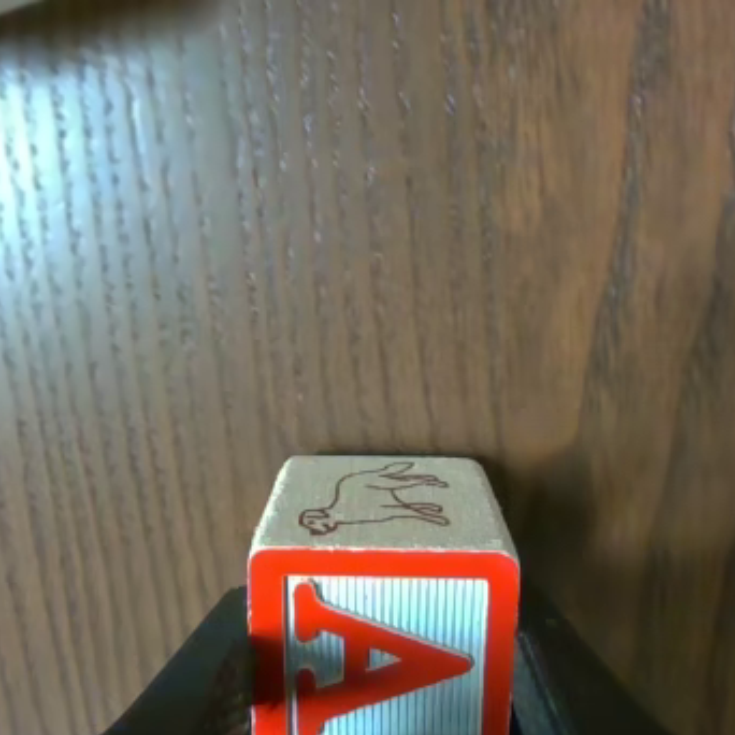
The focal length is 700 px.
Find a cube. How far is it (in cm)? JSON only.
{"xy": [383, 566], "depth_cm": 7.4}
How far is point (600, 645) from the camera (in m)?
0.12
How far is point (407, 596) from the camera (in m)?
0.07
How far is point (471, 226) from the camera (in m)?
0.10
